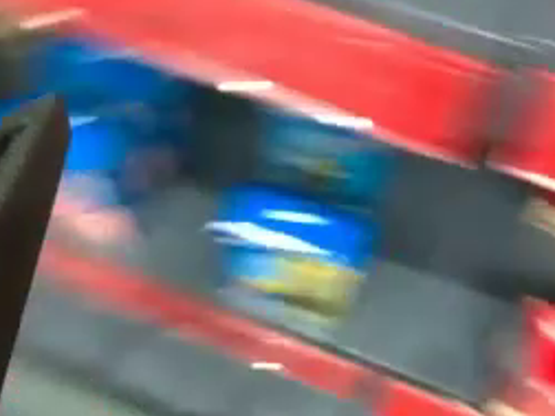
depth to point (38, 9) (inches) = 10.8
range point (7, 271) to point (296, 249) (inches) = 15.3
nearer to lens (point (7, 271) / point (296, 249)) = point (7, 271)
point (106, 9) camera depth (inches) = 10.4
